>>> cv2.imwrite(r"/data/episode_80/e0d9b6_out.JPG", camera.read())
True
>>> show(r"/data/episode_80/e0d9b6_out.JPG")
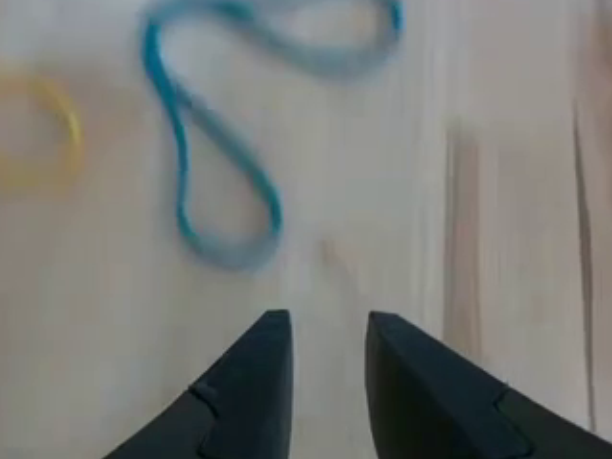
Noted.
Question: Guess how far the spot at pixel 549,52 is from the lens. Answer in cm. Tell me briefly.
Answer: Close to 21.1 cm.

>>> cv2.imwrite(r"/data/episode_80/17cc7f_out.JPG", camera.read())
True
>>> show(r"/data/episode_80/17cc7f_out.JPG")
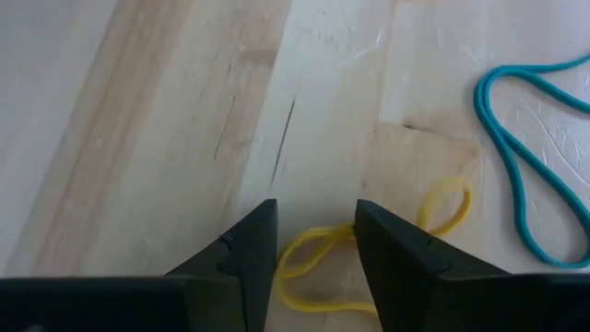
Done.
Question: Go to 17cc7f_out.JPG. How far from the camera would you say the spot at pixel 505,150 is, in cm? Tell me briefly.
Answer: Roughly 9.3 cm from the viewpoint.

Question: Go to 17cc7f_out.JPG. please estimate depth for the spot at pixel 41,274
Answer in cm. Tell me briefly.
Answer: Its depth is about 7.9 cm.

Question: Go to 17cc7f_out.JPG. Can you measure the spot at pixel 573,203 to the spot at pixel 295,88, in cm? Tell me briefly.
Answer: roughly 9.2 cm

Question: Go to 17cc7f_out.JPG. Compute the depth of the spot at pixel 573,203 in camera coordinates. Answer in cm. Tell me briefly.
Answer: Its depth is about 9.0 cm.

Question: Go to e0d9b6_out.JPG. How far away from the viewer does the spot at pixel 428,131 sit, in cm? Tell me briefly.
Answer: Its depth is about 18.9 cm.

